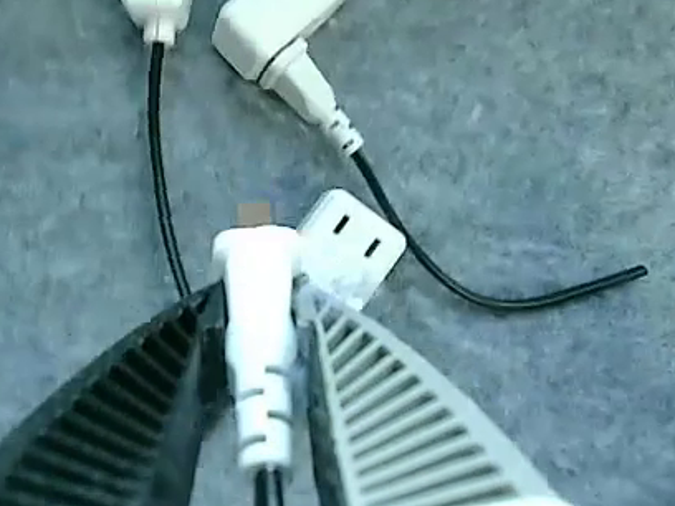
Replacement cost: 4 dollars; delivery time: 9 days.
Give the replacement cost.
4 dollars
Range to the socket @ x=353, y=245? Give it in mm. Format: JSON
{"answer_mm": 224}
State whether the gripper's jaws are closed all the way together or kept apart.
The jaws are kept apart by an object between them.
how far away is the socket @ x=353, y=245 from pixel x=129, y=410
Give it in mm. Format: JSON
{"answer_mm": 132}
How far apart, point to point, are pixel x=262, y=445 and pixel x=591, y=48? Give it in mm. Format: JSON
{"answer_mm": 212}
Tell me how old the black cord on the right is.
Can't tell from the photo.
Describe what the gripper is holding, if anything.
It is holding a white plug with a black cord.
